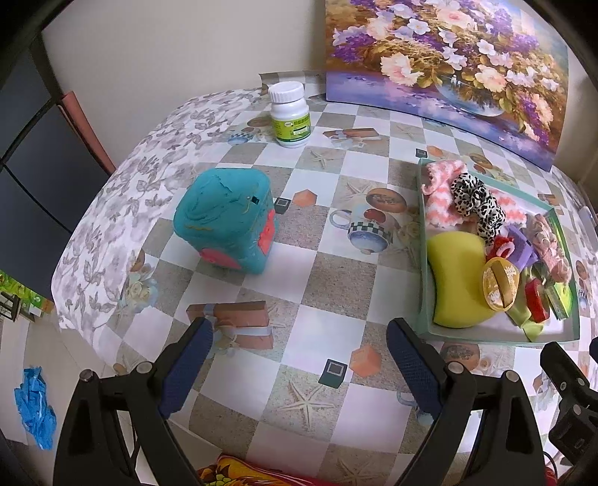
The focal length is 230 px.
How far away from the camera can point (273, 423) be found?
16.9cm

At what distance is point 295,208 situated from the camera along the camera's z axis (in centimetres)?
27.8

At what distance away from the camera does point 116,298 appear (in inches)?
9.85

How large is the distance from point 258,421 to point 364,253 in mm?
202

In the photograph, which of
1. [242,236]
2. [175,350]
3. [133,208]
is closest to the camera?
[175,350]

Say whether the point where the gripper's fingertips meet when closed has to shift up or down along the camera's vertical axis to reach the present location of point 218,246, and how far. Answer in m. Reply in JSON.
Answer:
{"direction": "up", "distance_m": 0.043}

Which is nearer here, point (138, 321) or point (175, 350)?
point (175, 350)

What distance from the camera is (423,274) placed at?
199 millimetres

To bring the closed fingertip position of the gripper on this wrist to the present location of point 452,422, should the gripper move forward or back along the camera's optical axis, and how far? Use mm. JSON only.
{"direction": "back", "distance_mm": 89}

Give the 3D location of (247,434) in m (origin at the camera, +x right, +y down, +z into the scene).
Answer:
(-0.047, 0.168, 0.164)

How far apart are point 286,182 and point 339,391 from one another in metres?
0.261

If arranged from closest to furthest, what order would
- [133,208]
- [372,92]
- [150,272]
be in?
1. [150,272]
2. [133,208]
3. [372,92]

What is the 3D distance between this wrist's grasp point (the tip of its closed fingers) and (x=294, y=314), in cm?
9.1

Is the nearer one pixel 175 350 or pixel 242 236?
pixel 175 350

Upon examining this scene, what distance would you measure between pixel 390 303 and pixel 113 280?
37.6 cm

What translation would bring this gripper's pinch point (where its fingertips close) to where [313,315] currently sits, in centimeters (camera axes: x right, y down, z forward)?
(1.5, 2.2, 8.5)

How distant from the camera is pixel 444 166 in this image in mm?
219

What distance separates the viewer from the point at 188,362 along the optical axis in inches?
3.15

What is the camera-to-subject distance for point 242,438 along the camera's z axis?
0.533 feet

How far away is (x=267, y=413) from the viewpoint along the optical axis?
0.572 feet

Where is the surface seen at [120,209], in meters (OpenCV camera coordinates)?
(-0.344, -0.093, 0.340)

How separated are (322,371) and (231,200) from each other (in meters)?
0.169

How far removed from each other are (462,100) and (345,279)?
44.7cm

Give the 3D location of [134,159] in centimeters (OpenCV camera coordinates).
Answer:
(-40.8, -24.2, 42.5)

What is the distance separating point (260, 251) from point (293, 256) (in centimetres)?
4.4

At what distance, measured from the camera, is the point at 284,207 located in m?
0.281

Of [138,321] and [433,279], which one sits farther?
[138,321]
